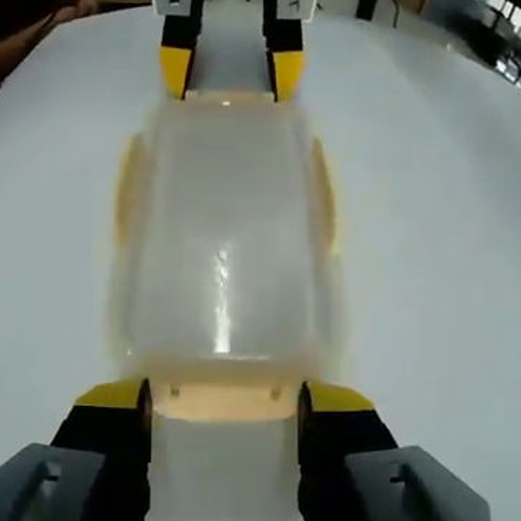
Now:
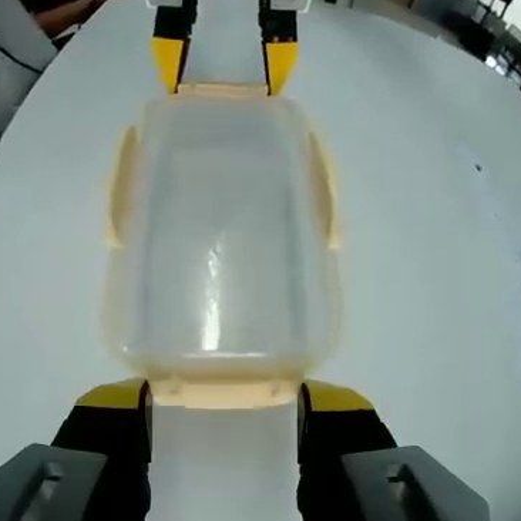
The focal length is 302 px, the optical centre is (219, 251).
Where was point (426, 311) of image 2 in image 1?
out of view
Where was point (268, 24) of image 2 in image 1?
moved
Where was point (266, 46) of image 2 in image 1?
moved
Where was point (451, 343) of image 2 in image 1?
out of view
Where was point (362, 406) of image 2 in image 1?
on the gripper
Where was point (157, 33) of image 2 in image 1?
moved
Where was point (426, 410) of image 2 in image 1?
out of view
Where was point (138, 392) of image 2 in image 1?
on the gripper
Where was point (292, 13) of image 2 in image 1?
moved
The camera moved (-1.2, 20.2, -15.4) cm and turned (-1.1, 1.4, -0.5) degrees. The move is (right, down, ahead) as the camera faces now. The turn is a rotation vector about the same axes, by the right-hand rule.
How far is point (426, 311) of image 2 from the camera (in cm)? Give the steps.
In image 1: out of view, so can't triangulate
Estimated depth ≈ 19.8 cm
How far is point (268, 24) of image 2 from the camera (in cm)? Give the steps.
In image 1: it moved, so can't triangulate
Estimated depth ≈ 14.0 cm
